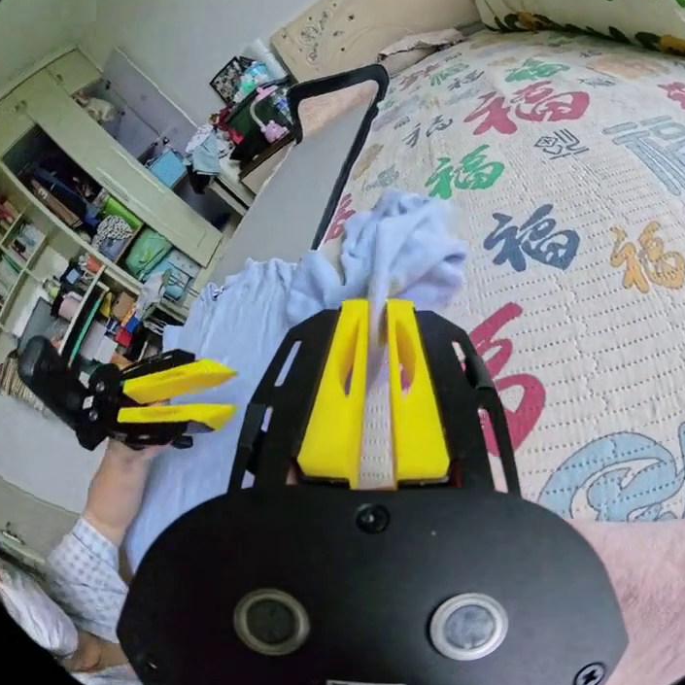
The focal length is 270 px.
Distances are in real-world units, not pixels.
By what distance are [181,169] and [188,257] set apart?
894 mm

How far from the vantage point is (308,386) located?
0.08 meters

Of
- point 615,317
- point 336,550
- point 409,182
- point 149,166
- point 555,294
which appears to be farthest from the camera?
point 149,166

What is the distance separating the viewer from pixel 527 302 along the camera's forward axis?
0.588 feet

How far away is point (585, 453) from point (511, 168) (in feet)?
0.99

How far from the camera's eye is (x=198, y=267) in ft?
7.62

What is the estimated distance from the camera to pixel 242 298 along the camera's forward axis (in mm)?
486

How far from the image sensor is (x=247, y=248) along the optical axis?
25.66 inches

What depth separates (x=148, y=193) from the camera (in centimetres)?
181.4

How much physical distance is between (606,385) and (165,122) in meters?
3.13

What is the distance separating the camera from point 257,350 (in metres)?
0.37

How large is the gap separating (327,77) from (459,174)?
1.18 metres

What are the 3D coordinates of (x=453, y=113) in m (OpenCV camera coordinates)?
(0.205, -0.442, 0.381)

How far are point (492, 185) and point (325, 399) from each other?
30.6 cm

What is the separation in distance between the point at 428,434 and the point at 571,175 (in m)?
0.31

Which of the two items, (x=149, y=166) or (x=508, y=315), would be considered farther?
(x=149, y=166)

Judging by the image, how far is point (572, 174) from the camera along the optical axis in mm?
180

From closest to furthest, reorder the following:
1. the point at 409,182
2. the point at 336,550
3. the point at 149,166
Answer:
the point at 336,550, the point at 409,182, the point at 149,166

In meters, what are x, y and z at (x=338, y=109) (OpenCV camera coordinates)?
(-0.051, -1.048, 0.961)

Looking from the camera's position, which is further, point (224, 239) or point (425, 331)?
point (224, 239)

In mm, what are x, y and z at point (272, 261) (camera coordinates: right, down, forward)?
(-121, -133, 444)

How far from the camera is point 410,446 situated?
0.07 metres

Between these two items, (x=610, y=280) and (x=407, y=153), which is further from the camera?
(x=407, y=153)
